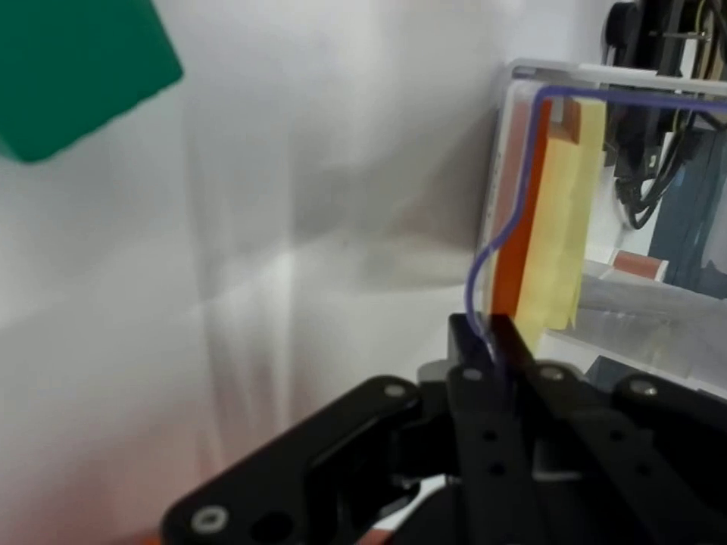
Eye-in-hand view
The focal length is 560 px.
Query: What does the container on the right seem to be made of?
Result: It seems to be made of clear plastic.
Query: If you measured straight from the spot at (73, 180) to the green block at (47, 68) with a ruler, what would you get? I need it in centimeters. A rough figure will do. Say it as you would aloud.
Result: Four centimetres.
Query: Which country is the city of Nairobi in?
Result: Nairobi is in Kenya.
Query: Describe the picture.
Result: A black robot gripper is over a pale, shiny surface, with a green object at the upper left, a clear container holding orange and yellow items on the right, and dark cables and equipment in the background.
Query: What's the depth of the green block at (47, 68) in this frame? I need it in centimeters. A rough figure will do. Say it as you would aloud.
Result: Eight centimetres.
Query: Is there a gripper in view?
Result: Yes, a black one.
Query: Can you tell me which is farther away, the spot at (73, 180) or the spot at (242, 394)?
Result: The spot at (242, 394).
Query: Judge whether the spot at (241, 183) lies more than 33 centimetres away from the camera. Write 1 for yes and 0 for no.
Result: 0
